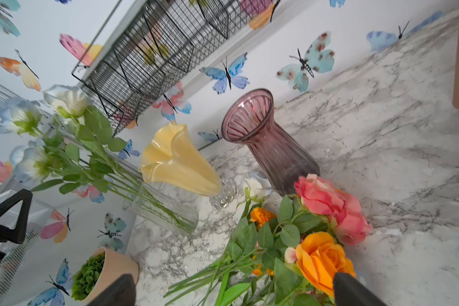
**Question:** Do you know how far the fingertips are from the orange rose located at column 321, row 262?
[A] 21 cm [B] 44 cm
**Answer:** A

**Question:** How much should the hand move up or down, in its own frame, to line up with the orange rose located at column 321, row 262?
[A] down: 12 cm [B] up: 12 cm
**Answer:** A

